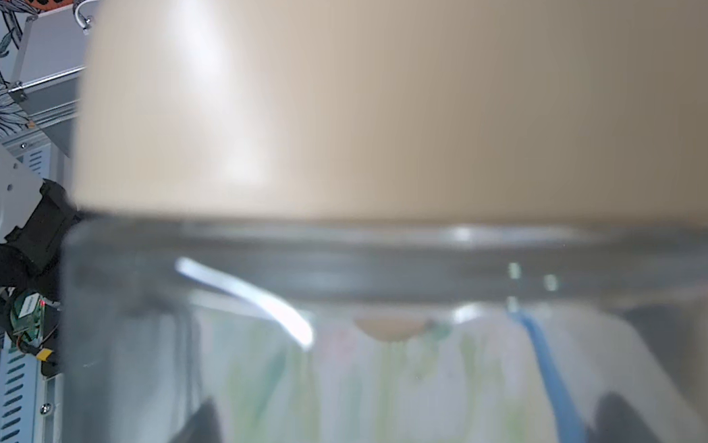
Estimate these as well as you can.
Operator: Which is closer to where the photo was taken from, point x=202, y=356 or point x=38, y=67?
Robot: point x=202, y=356
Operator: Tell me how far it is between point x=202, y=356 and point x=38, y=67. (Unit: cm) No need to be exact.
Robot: 60 centimetres
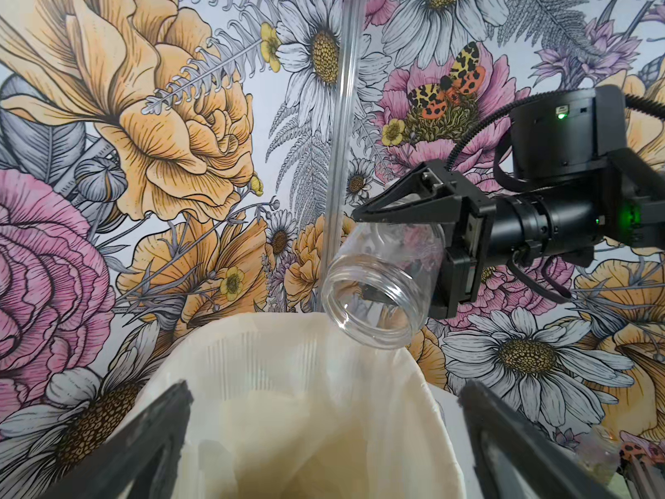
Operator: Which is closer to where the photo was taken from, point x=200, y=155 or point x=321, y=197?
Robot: point x=200, y=155
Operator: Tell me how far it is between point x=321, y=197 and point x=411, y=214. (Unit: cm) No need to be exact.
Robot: 56 centimetres
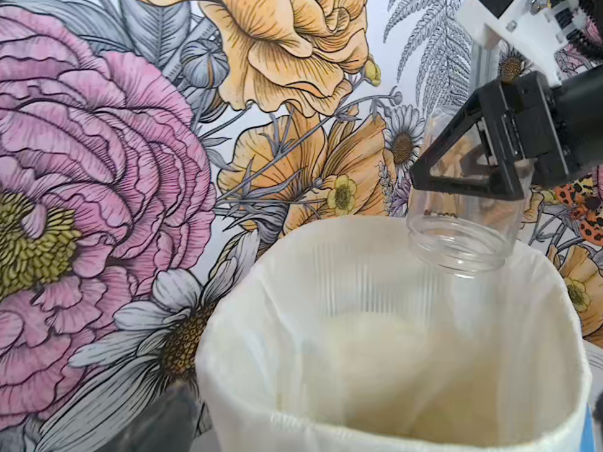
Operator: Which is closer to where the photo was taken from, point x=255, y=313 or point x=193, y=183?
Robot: point x=255, y=313
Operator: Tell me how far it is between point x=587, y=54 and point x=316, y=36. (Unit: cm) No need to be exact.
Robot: 37 centimetres
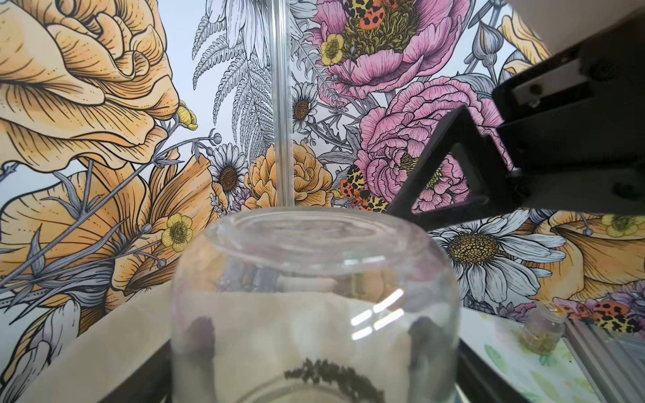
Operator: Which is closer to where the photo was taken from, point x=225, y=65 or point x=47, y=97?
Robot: point x=47, y=97
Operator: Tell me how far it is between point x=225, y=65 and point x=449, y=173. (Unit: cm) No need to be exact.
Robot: 54 centimetres
